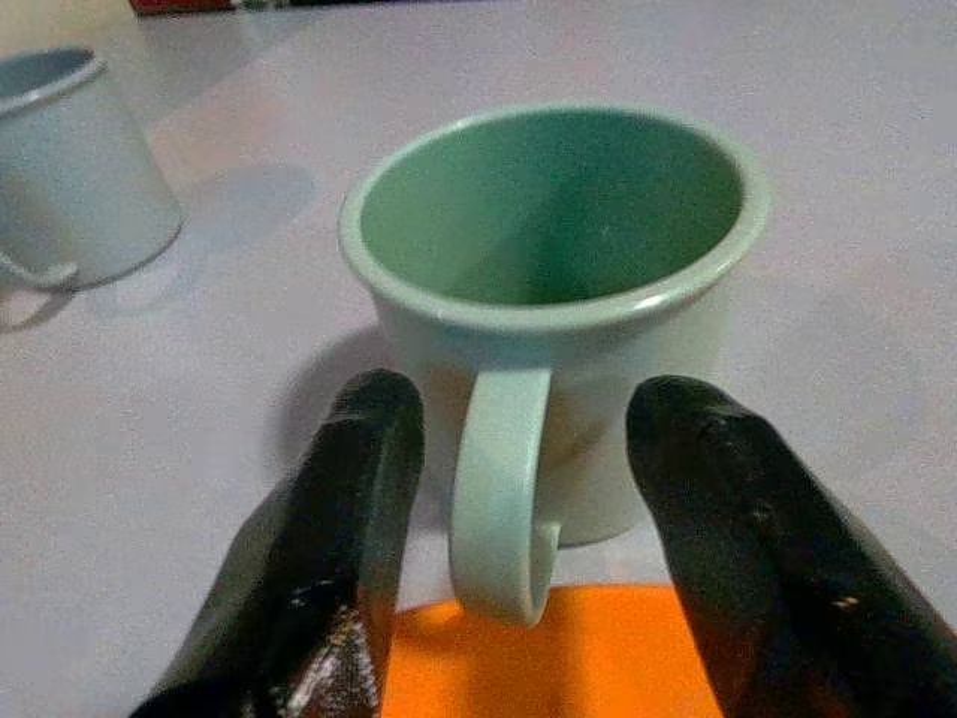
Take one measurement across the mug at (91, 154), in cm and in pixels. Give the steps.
Real size ≈ 9.5 cm
Edge pixels: (91, 51), (91, 284)
Size in the image = 284 − 51 = 233 px
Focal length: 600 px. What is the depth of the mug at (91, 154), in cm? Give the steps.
Depth = focal length × real size ÷ size in the image = 600 × 9.5 ÷ 233 = 24.5 cm
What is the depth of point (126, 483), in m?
0.179
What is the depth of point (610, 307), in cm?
9.7
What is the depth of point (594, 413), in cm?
11.2
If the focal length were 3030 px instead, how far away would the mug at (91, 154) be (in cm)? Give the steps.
Depth = focal length × real size ÷ size in the image = 3030 × 9.5 ÷ 233 = 123.5 cm
